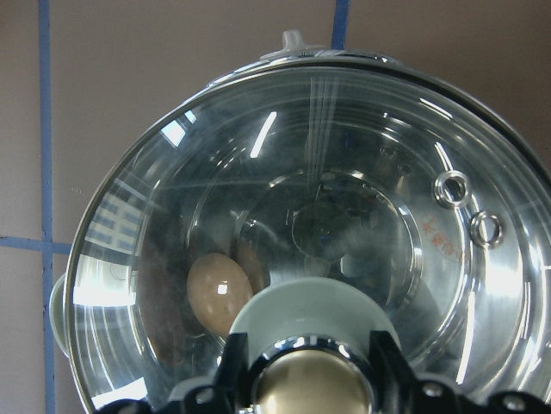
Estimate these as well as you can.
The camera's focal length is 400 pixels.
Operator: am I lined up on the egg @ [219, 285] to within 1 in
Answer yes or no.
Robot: No.
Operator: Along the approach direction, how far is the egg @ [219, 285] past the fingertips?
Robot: Approx. 3.8 in.
